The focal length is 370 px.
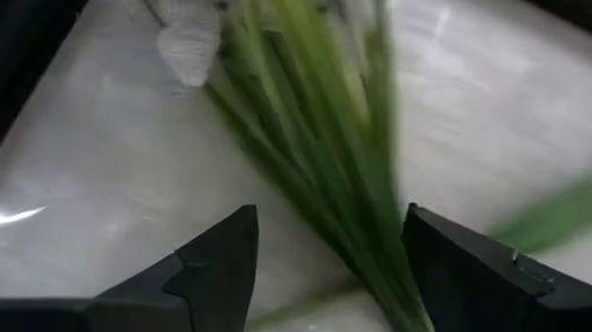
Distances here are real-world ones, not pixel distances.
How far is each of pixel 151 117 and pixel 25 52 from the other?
46 millimetres

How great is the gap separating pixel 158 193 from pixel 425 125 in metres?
0.106

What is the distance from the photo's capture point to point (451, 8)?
6.16 inches

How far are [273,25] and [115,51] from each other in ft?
0.200

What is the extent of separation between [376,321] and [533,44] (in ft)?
0.436

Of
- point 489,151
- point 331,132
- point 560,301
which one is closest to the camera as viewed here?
point 560,301

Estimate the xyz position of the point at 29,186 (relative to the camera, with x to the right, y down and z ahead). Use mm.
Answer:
(-93, 7, 130)

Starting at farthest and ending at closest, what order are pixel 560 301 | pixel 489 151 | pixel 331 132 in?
pixel 489 151 → pixel 331 132 → pixel 560 301

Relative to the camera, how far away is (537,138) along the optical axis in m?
0.152

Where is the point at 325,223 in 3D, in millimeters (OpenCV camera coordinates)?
(11, 20, 133)

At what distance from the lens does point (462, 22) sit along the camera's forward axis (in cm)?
15.6

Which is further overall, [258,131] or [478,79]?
[478,79]

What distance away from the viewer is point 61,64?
0.136 metres

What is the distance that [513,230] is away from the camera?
0.146 metres

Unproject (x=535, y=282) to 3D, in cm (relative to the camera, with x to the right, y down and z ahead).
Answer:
(4.0, 2.0, 6.2)

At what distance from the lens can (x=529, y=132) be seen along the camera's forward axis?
0.497 ft

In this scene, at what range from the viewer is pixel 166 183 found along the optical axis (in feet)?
0.445

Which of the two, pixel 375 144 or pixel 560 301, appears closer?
pixel 560 301

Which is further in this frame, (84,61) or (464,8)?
(464,8)

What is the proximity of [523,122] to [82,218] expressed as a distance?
17.5 centimetres

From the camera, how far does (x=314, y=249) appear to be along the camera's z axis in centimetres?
13.8

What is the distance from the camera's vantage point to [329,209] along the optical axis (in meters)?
0.130
